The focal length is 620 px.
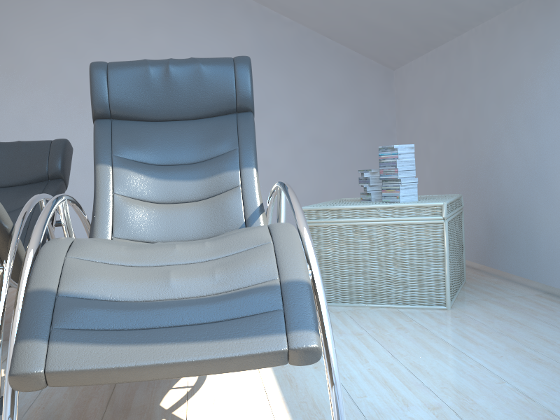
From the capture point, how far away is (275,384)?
2.04m

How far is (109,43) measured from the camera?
5046 millimetres

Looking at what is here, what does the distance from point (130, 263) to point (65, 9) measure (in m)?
4.04

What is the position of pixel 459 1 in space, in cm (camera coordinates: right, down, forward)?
(102, -119, 357)

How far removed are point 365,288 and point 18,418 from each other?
176 centimetres

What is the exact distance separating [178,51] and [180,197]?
9.48 feet

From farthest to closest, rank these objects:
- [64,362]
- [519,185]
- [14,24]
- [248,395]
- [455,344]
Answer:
[14,24]
[519,185]
[455,344]
[248,395]
[64,362]

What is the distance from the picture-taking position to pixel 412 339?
98.1 inches

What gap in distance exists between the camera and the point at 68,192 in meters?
5.06

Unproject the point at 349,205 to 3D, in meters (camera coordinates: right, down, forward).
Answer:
(0.36, -0.02, 3.19)

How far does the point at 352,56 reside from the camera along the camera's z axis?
5319mm

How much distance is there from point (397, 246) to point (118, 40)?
3175mm

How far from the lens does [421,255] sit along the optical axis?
299cm

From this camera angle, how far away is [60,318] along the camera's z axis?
1.34 m

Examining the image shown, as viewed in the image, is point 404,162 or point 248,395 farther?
point 404,162

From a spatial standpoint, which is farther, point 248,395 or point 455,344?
point 455,344

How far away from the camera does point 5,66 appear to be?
495 cm

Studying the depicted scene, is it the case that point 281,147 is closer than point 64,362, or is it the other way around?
point 64,362

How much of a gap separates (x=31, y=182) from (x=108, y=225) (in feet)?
3.55

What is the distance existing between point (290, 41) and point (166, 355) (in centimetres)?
436

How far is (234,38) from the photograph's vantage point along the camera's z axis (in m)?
5.18

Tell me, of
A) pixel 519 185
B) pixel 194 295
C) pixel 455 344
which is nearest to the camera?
pixel 194 295

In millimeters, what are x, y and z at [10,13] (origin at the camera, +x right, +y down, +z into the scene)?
(-2149, -1563, 4932)
